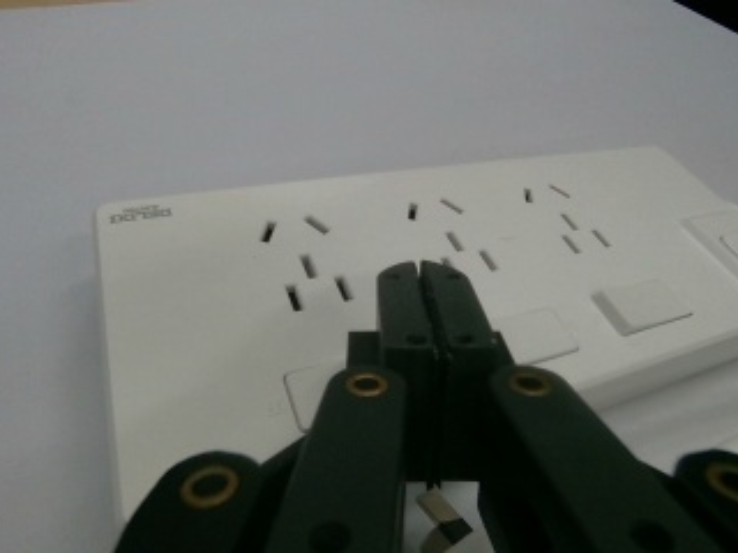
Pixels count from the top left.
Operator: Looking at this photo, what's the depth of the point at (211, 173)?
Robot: It's about 7in away.
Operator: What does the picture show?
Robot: A black gripper with closed fingers is in front of a white multi-socket power panel with switches, on a pale surface.
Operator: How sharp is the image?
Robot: It is somewhat soft and grainy.
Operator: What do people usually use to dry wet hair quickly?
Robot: A hair dryer.
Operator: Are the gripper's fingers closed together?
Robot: Yes, they're closed.
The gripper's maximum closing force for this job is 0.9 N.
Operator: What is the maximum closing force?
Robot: The maximum closing force is 0.9 N.
